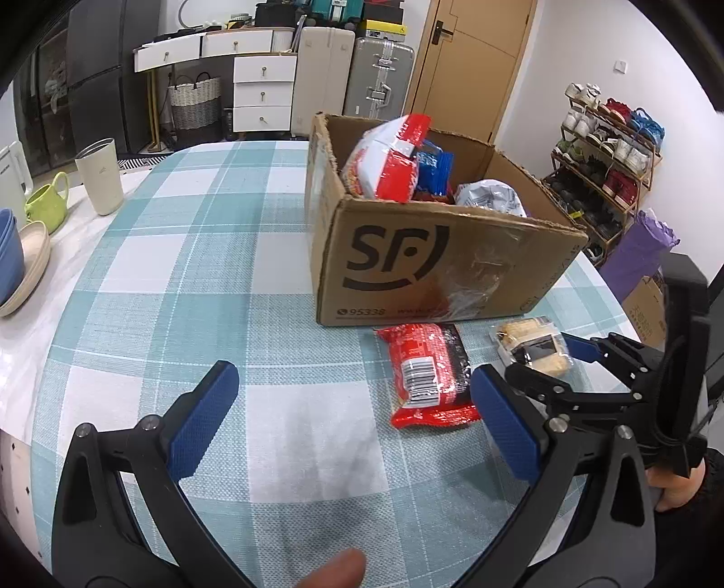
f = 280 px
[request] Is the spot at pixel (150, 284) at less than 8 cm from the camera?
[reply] nope
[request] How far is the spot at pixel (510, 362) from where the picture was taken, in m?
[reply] 0.183 m
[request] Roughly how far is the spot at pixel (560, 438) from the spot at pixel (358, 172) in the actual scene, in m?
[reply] 0.148 m
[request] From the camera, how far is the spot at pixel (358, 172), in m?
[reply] 0.142 m
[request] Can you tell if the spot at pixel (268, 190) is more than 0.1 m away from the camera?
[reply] yep
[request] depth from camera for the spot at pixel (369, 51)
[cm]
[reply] 115.6 cm
